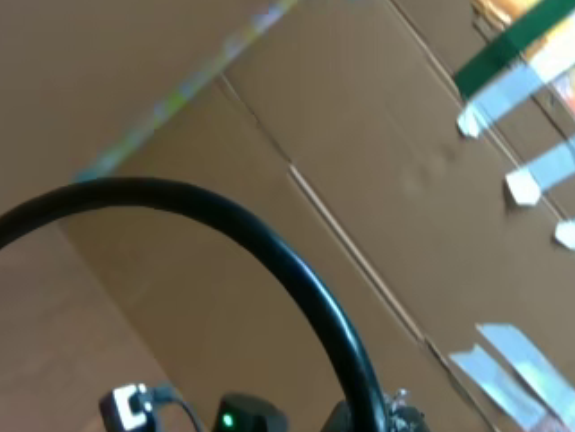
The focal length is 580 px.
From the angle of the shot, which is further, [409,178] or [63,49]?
[409,178]

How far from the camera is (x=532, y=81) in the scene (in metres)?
0.894

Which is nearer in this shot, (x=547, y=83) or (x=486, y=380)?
(x=547, y=83)

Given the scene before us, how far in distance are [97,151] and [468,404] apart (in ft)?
2.563

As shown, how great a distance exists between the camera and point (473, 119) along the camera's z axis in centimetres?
93.0

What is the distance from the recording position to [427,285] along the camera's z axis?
975 millimetres

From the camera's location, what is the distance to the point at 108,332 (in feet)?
3.668

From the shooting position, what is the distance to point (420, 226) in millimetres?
972

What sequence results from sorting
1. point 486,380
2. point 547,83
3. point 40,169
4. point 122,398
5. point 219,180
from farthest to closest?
1. point 219,180
2. point 40,169
3. point 486,380
4. point 547,83
5. point 122,398

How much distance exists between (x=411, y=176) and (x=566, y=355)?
1.306 feet

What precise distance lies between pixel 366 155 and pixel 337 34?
211 mm

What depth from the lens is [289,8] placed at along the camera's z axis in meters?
1.026

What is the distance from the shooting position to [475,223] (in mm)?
940

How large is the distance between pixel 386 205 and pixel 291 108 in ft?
0.783

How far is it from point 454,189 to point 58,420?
27.62 inches

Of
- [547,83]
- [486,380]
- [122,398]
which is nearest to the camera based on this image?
[122,398]

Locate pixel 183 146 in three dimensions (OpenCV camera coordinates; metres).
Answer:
(-0.184, -0.128, 1.116)

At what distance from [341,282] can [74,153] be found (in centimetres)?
49.8

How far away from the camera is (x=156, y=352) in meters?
1.155

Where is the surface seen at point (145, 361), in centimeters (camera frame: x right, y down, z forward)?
(-25.6, 27.1, 113.7)

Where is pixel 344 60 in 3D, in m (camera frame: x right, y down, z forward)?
(0.101, -0.267, 0.998)

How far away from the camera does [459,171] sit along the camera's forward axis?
3.096ft

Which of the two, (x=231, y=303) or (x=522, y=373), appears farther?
(x=231, y=303)
